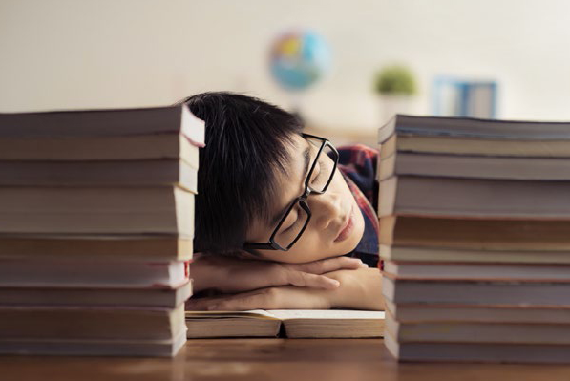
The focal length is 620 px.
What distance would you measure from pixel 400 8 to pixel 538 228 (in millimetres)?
3387

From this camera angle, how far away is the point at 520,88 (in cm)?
383

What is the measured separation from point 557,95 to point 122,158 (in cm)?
384

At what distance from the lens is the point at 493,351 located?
1.84 feet

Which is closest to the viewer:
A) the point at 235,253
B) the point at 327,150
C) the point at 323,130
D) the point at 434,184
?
the point at 434,184

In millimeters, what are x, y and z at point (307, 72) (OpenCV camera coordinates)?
(128, -662, 3492)

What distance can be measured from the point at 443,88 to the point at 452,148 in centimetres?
335

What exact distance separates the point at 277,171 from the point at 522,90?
3332 mm

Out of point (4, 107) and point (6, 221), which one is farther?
point (4, 107)

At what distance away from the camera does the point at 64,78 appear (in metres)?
3.54

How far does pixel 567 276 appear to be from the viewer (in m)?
0.55

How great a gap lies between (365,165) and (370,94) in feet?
7.49

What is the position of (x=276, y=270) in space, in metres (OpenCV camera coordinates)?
(-0.01, 0.13, 0.98)

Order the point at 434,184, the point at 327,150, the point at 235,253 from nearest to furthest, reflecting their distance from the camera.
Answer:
1. the point at 434,184
2. the point at 235,253
3. the point at 327,150

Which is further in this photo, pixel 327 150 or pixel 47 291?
pixel 327 150

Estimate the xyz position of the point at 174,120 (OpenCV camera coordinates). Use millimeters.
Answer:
(-91, -58, 517)

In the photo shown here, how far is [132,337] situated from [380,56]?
335 cm

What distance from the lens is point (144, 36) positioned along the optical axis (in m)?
3.56

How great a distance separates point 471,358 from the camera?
22.0 inches

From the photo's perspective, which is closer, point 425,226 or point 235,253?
point 425,226

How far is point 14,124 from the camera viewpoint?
0.54 metres

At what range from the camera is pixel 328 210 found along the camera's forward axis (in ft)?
3.14

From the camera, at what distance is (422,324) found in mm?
556
